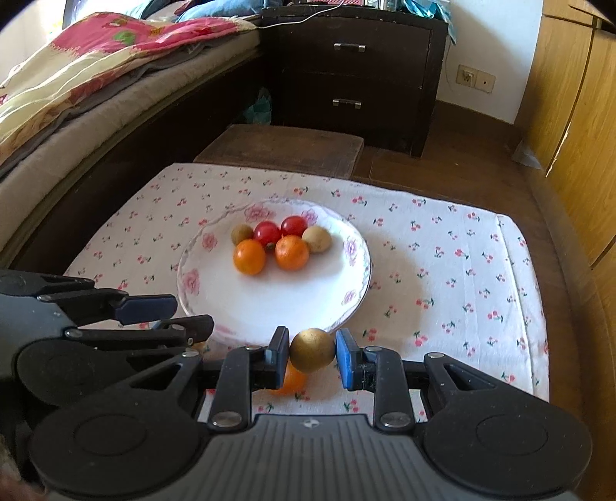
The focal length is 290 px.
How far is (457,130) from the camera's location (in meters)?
1.077

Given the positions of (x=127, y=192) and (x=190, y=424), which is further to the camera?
(x=127, y=192)

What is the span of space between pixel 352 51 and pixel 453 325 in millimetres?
825

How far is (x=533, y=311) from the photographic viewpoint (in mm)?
252

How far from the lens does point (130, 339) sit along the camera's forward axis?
4.34 inches

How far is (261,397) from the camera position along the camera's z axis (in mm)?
220

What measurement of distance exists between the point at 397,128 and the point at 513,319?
2.616 ft

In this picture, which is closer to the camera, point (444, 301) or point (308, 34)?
point (444, 301)

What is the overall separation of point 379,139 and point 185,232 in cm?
79.3

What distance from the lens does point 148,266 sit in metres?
0.305

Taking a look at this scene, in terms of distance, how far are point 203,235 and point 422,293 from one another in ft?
0.792

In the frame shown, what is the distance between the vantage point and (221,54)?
1.832ft

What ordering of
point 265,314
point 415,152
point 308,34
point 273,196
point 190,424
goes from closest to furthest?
point 190,424
point 265,314
point 273,196
point 308,34
point 415,152

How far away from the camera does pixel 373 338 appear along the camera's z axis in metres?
0.250

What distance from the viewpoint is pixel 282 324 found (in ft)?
0.841

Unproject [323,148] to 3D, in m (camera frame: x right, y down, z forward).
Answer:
(0.024, -0.205, 0.465)

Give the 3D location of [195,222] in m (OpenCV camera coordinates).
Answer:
(-0.152, -0.060, 0.355)

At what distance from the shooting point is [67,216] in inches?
12.17

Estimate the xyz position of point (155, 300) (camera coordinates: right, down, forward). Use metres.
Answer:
(-0.109, 0.022, 0.182)

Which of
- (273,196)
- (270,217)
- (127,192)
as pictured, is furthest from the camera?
(127,192)

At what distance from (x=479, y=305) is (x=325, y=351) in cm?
21.6

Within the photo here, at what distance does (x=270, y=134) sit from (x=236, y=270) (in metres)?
0.330

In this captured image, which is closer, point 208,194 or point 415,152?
point 208,194
